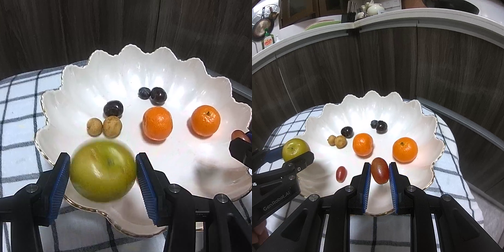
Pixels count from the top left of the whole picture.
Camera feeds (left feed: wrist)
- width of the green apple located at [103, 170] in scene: 0.042 meters
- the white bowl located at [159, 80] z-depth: 0.280 meters
